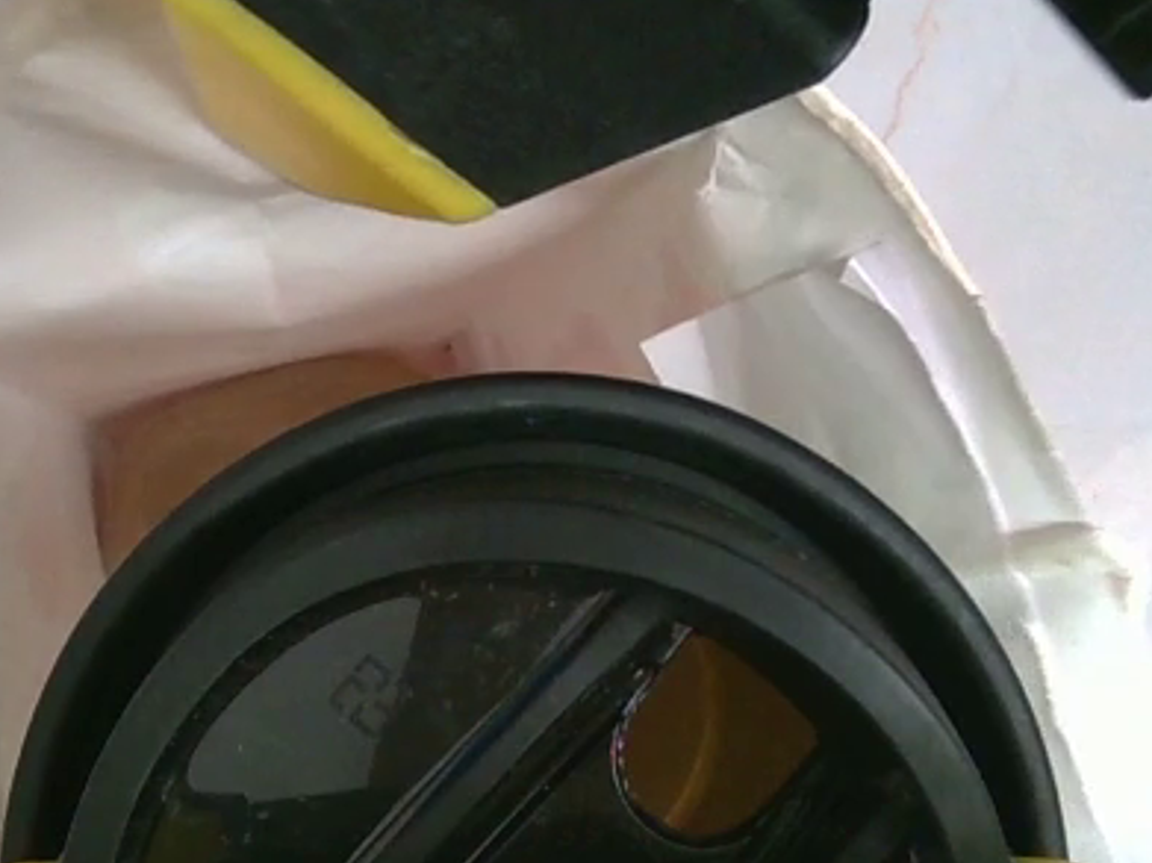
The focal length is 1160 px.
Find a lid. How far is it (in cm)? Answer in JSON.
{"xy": [511, 761], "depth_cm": 8.2}
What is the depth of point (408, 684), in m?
0.083
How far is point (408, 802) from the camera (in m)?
0.083
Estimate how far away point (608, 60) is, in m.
0.092
